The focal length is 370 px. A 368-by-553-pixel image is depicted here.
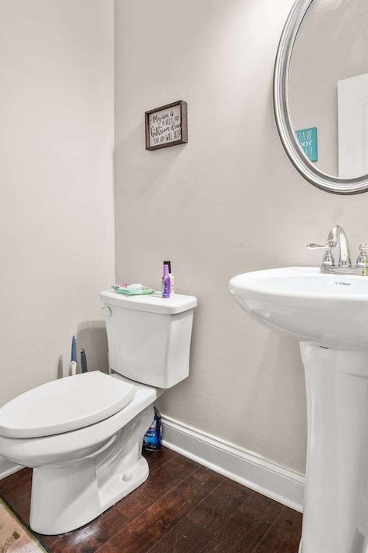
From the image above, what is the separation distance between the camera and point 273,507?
138 centimetres

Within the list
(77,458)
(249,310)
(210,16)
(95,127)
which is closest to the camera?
(249,310)

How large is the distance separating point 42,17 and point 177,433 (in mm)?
1895

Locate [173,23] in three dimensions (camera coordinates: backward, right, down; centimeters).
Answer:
(-156, -5, -112)

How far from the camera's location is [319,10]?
3.75 feet

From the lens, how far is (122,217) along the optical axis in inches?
74.6

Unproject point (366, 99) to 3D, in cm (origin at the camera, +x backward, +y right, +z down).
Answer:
(-108, 56, -54)

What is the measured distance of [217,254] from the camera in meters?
1.51

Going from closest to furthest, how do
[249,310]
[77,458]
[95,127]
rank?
1. [249,310]
2. [77,458]
3. [95,127]

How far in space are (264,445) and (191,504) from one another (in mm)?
327

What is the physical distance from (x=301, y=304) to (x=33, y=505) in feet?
3.65

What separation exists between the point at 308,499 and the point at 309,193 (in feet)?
2.95

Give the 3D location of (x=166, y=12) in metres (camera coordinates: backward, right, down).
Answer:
(-1.59, -0.08, -1.18)

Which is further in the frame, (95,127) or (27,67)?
(95,127)

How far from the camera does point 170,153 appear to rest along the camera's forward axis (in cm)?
164

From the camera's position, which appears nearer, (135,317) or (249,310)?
(249,310)

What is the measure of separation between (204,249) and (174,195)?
295mm

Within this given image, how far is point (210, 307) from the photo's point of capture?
156cm

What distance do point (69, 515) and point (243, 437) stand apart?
65 cm

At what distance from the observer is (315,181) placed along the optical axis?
1.20 m

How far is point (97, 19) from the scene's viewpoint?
177 centimetres

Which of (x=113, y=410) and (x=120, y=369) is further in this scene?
(x=120, y=369)

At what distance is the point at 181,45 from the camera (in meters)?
1.54
